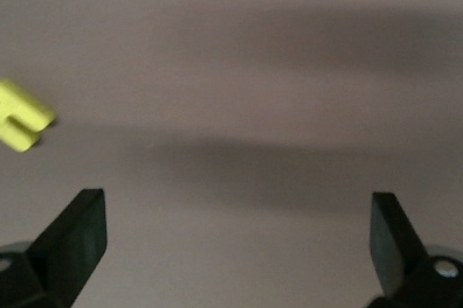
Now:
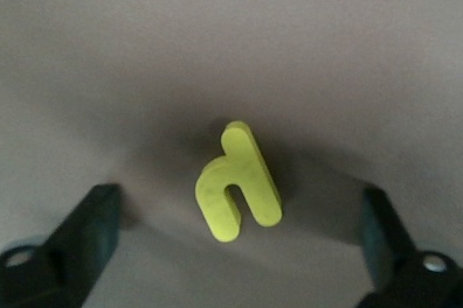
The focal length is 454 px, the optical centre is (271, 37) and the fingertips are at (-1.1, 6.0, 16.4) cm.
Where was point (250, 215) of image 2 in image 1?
[28, 126]
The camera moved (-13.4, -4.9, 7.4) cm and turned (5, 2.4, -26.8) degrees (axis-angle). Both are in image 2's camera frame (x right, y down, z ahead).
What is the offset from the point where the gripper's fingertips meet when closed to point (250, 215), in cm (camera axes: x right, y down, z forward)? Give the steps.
Match in image 1: (28, 126)
Lens distortion: small
Corrected for the turn = (28, 126) rotated by (-5, -2.4, 26.8) degrees = (-23, 40)
Parallax in x = -23 - 250 = -273 px
Pixels from centre = -23 - 271 = -294 px
Depth = (focal length · move right - pixels from centre · move ahead) / parallax = (454 · (-13.4) - (-294) · 7.4) / (-273) = (-6083.6 - (-2175.6)) / (-273) = -3908 / (-273) = 14.3 cm
Right of the camera = (x - centre x) · depth / focal length = (250 - 271) · 14.3 / 454 = -0.7 cm
Down from the camera = (y - centre y) · depth / focal length = (215 - 37) · 14.3 / 454 = 5.6 cm
Offset = (right, down, depth) - fingertips = (-0.7, 5.6, 14.3) - (-1.1, 6.0, 16.4) = (0.4, -0.4, -2.1) cm
Is that point where the fingertips would close? yes
